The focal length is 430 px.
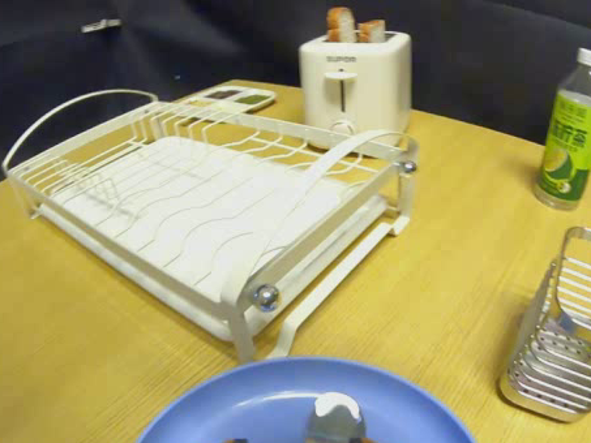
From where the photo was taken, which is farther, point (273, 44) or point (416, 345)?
point (273, 44)

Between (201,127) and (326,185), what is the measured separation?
29.7 centimetres

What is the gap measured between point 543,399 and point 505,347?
0.209ft

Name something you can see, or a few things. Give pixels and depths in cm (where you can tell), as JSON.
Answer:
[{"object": "metal spoon", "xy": [332, 424], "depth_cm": 20.8}, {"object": "white dish rack", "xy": [210, 196], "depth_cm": 45.4}, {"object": "white toaster", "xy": [355, 81], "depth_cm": 46.0}, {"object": "blue plate", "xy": [243, 404], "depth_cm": 22.8}, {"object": "green bottle", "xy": [572, 133], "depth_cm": 37.1}, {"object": "wire basket", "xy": [589, 319]}]

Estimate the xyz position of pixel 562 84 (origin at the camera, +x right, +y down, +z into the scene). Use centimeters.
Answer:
(28.0, -18.2, 37.2)

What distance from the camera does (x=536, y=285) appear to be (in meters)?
0.33

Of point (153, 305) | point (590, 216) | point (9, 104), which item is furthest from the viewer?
point (9, 104)

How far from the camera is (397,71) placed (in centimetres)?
46.1

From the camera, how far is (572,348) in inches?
9.33

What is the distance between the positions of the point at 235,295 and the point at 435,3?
65.4cm

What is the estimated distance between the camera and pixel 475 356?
0.27m

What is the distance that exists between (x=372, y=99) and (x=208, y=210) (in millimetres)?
235

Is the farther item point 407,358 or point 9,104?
point 9,104

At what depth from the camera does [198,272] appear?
0.35 m

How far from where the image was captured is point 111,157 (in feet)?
1.92

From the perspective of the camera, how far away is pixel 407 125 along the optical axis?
0.61 metres

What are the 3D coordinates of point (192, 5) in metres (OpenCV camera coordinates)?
(-0.238, -0.586, 0.857)

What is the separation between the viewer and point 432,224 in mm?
412
